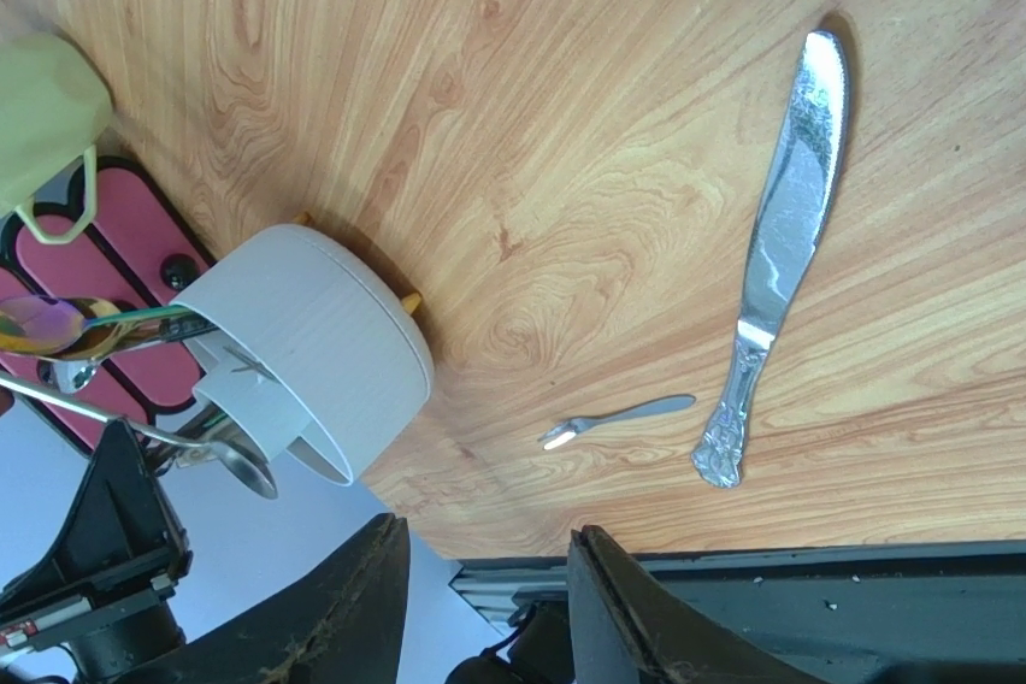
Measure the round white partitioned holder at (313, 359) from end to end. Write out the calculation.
True size ≈ 13.8 cm
Opposite edges: (214, 267), (395, 435)
Size in the image = √((395 - 214)² + (435 - 267)²) = 247 px
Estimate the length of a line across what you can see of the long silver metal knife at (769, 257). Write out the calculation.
True size ≈ 1.9 cm
Opposite edges: (749, 252), (807, 268)
Size in the image = √((807 - 749)² + (268 - 252)²) = 60 px
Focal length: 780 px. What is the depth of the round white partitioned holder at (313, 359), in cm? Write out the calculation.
Depth = focal length × true size / size in the image = 780 × 13.8 / 247 = 43.6 cm
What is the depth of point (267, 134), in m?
0.428
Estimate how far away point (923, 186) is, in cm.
20.5
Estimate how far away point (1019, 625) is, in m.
0.308
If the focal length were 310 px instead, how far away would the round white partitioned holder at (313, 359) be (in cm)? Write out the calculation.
Depth = focal length × true size / size in the image = 310 × 13.8 / 247 = 17.3 cm
